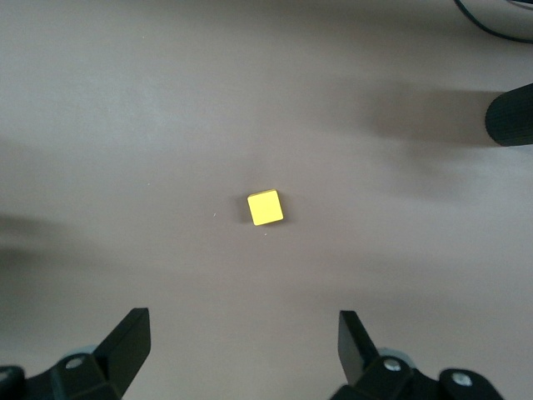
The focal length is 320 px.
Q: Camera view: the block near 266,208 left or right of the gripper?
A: Easy: right.
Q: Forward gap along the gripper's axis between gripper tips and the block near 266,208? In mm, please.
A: Approximately 374mm.
